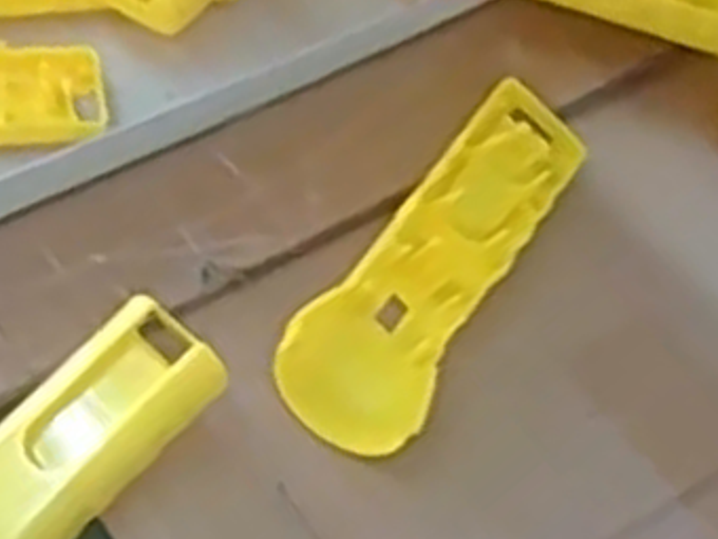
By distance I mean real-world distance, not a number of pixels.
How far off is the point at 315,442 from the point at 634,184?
0.168 metres

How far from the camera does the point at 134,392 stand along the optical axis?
1.506ft

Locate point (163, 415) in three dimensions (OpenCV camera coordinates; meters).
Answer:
(-0.060, 0.045, 0.462)

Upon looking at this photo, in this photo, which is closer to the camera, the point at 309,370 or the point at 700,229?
the point at 309,370

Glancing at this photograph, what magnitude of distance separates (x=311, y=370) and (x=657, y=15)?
0.673 feet

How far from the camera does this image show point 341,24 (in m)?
0.571

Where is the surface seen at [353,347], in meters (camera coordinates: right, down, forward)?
(-0.002, 0.025, 0.490)

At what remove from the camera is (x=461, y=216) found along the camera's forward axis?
528mm

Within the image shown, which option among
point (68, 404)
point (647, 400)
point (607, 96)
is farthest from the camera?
point (607, 96)

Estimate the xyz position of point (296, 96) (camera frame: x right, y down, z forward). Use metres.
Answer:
(-0.024, -0.066, 0.568)

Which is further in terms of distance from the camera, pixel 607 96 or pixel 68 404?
pixel 607 96

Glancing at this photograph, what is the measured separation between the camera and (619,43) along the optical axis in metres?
0.605

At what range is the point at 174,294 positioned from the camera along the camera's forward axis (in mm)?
512

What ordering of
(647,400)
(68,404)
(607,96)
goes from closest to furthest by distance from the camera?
(68,404)
(647,400)
(607,96)

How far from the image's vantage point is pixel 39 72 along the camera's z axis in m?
0.538

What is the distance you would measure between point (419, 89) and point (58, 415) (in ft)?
0.653

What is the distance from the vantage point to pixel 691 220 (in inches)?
22.31

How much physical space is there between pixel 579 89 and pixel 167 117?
0.167m

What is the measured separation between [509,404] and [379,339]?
4.9 centimetres

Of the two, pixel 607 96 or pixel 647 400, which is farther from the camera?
pixel 607 96

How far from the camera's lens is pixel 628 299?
0.537 meters

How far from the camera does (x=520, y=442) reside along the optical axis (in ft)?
1.641

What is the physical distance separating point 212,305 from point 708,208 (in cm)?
19.3
